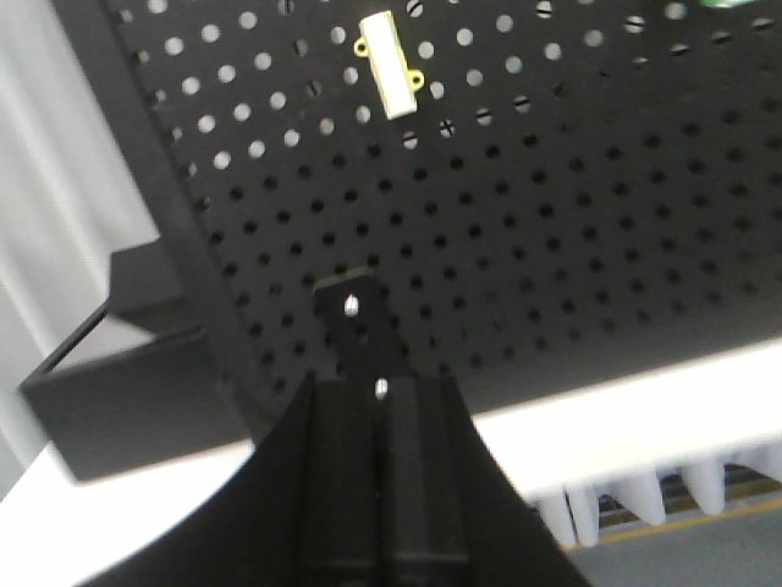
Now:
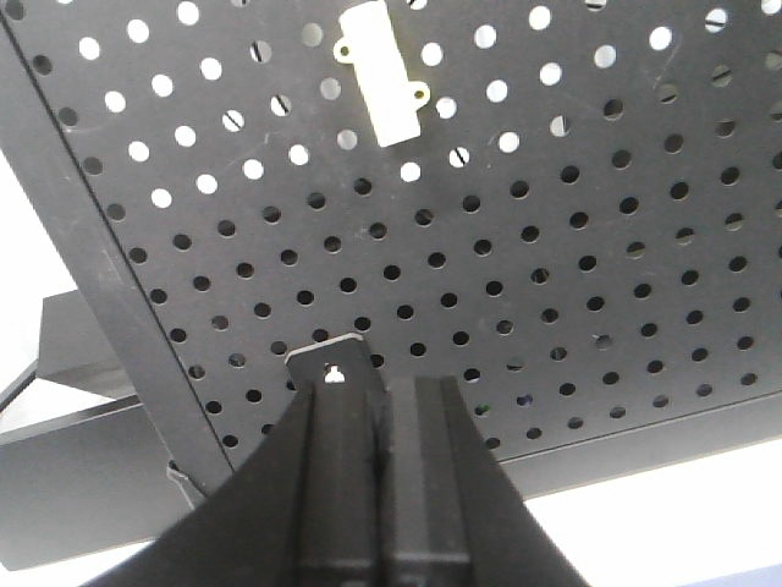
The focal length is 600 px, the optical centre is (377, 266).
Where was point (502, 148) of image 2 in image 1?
[479, 121]
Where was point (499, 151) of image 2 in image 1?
[476, 123]
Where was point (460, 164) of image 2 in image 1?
[447, 134]
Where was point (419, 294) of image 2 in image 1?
[417, 236]
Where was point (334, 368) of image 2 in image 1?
[351, 296]
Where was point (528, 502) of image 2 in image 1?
[505, 411]
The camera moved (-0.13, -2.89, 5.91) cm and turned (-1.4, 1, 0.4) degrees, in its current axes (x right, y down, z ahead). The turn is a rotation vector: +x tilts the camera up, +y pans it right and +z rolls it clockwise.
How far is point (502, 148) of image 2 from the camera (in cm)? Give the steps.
In image 1: (479, 121)
Lens distortion: small
Without the rotation = (479, 121) rotated by (1.4, -1, -0.4) degrees = (468, 105)
Disparity in y = 105 - 148 = -43 px
Pixels from centre = 105 - 266 = -161 px
Depth = (focal length * move down - pixels from centre * move ahead) / disparity = (600 * (-2.89) - (-161) * 5.91) / (-43) = (-1734 - (-951.51)) / (-43) = -782.49 / (-43) = 18.2 cm
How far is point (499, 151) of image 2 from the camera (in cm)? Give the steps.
In image 1: (476, 123)
Lens distortion: small
Without the rotation = (476, 123) rotated by (1.4, -1, -0.4) degrees = (465, 107)
Disparity in y = 107 - 151 = -44 px
Pixels from centre = 107 - 266 = -159 px
Depth = (focal length * move down - pixels from centre * move ahead) / disparity = (600 * (-2.89) - (-159) * 5.91) / (-44) = (-1734 - (-939.69)) / (-44) = -794.31 / (-44) = 18.1 cm
